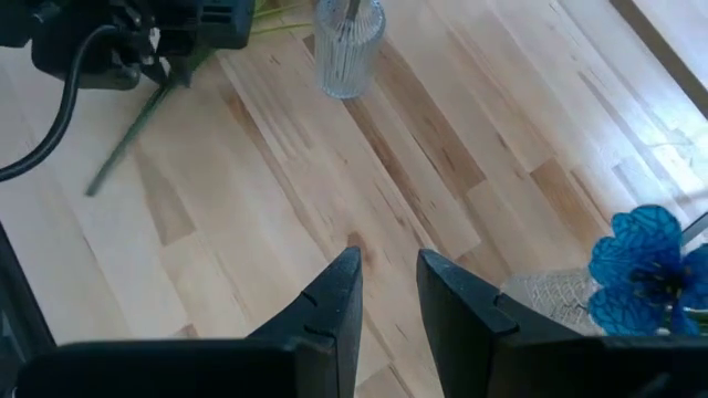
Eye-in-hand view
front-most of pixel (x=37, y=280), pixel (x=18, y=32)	pixel (x=18, y=32)
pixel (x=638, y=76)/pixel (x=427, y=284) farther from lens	pixel (x=638, y=76)
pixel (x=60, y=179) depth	0.314 m
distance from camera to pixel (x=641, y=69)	0.432 m
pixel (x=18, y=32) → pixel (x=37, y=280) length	0.211 m
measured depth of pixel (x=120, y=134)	0.331 m
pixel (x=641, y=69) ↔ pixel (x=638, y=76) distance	0.012 m
